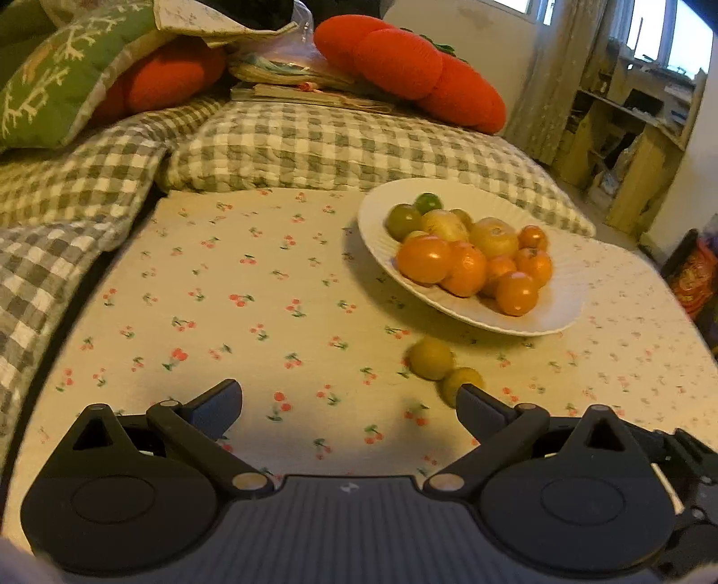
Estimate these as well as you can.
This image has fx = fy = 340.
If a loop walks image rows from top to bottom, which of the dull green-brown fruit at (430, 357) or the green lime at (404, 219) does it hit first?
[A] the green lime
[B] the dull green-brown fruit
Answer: [A] the green lime
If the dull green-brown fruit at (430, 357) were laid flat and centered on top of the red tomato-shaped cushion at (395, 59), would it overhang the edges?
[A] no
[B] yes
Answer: [A] no
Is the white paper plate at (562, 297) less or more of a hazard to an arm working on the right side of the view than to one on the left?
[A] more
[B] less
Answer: [A] more
